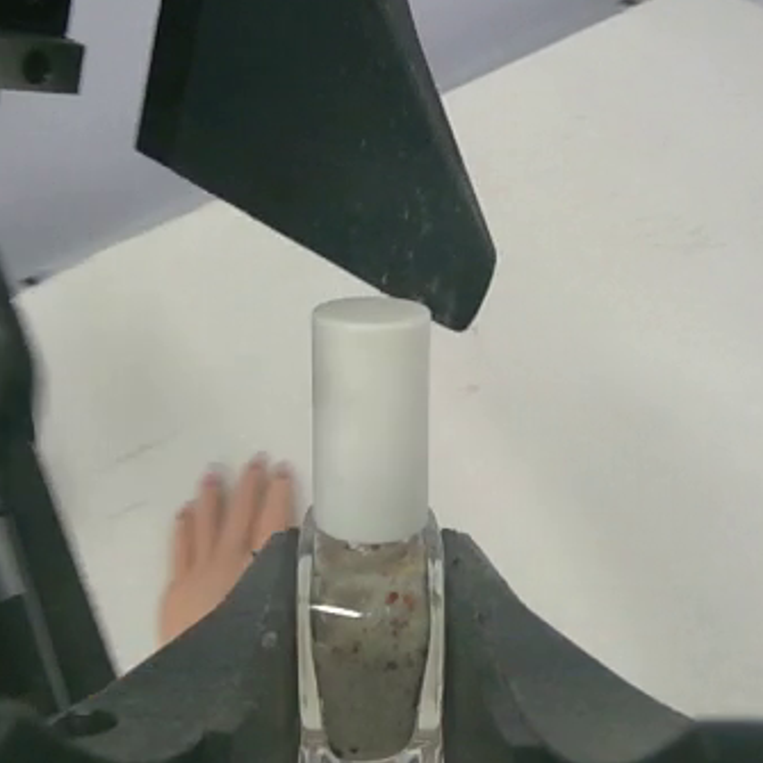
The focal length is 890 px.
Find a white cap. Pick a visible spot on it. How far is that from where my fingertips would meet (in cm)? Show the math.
Where the fingertips would meet: at (374, 556), depth ≈ 14.9 cm
White cap: at (372, 342), depth ≈ 11.4 cm
Forward = object depth - fingertip depth = 11.4 - 14.9 = -3.5 cm
Right of the fingertips ≈ 0.0 cm
Down from the fingertips ≈ -3.1 cm
Distance = sqrt(forward^2 + right^2 + down^2) = sqrt((-3.5)^2 + 0.0^2 + (-3.1)^2) = 4.7 cm
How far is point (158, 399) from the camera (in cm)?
61.9
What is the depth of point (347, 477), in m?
0.120
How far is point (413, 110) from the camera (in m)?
0.135
